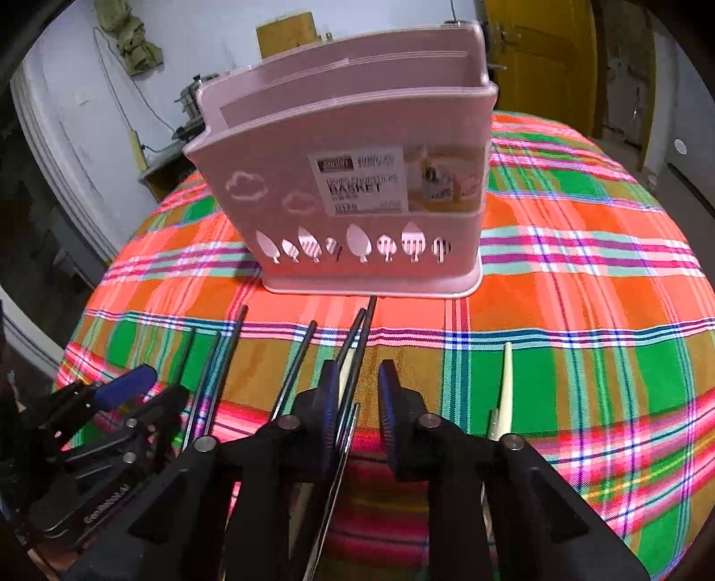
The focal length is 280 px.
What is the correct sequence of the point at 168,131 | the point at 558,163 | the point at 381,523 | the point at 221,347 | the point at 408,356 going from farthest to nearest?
the point at 168,131, the point at 558,163, the point at 221,347, the point at 408,356, the point at 381,523

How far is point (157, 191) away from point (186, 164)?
0.209m

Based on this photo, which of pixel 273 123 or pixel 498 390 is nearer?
pixel 273 123

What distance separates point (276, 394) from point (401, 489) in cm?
7.9

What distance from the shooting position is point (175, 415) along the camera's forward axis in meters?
0.133

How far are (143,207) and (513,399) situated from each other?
155.7 cm

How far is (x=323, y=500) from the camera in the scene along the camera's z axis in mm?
97

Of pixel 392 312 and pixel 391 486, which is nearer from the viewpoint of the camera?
pixel 391 486

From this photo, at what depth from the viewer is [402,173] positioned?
0.328ft

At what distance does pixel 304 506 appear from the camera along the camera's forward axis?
3.80 inches

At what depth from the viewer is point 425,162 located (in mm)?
93

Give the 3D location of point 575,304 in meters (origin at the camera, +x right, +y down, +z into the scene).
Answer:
(0.128, 0.003, 0.122)

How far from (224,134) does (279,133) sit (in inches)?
1.10

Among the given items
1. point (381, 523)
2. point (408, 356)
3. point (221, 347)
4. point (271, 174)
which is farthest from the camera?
point (221, 347)

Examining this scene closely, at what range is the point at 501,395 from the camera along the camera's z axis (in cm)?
10.9

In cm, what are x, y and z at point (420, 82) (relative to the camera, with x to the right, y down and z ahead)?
(3.1, -10.2, 9.7)

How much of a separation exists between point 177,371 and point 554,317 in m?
0.241

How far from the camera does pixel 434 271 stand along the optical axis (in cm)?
14.4

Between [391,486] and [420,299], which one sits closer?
[391,486]

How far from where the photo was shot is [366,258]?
147 millimetres

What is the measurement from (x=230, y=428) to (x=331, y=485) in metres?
0.065

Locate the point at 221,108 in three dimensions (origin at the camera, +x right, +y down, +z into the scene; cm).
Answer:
(-8.0, -11.4, 12.0)

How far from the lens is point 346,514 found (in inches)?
3.63
